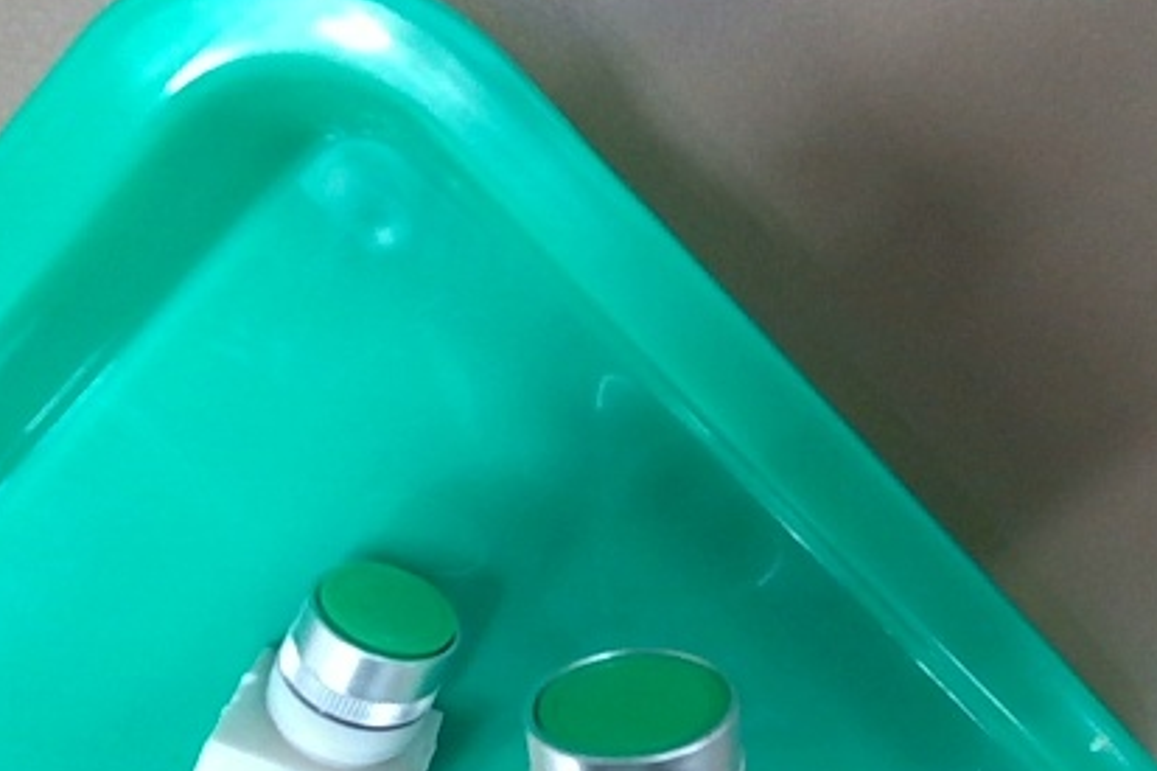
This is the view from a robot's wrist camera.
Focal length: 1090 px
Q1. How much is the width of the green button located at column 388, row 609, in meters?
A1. roughly 0.024 m

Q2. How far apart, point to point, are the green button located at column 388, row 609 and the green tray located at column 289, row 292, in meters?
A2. I'd say 0.056 m.

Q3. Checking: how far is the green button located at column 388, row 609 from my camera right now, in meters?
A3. I'd say 0.190 m.

